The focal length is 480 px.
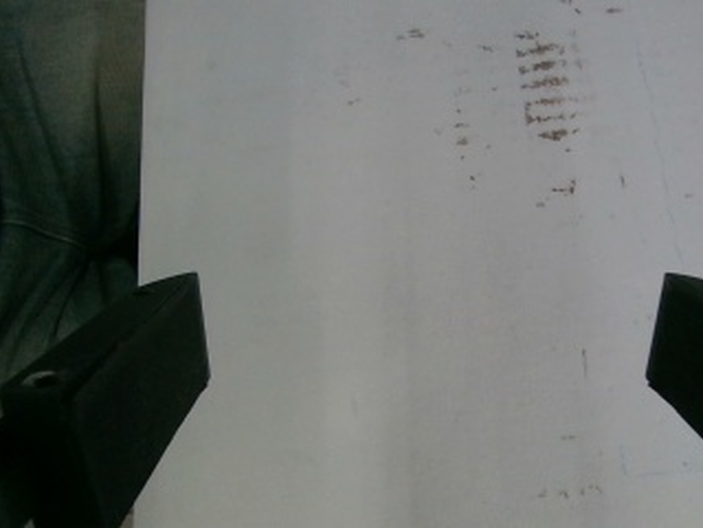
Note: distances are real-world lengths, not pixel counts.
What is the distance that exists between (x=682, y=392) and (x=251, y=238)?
0.22 metres

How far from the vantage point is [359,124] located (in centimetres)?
27.8

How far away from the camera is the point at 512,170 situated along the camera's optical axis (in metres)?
0.27

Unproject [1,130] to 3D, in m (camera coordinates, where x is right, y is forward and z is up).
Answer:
(-0.273, 0.390, 0.104)

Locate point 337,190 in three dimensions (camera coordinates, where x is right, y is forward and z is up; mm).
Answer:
(-7, 271, 42)

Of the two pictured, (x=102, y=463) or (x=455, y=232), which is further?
(x=455, y=232)

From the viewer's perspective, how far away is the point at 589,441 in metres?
0.24

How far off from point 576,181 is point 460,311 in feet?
0.34

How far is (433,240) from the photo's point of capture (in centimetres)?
26.3

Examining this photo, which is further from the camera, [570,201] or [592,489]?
[570,201]

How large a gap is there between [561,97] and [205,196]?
216 millimetres

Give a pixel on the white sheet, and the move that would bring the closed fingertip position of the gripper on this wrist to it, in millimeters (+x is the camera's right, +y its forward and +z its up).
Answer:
(411,273), offset (17, 149, 1)

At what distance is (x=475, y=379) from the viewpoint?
248 millimetres

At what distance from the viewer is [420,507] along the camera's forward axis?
23.8cm

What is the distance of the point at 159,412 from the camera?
0.08 meters

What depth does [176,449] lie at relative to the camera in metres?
0.25

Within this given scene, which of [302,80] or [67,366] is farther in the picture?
[302,80]

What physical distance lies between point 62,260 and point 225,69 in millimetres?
237
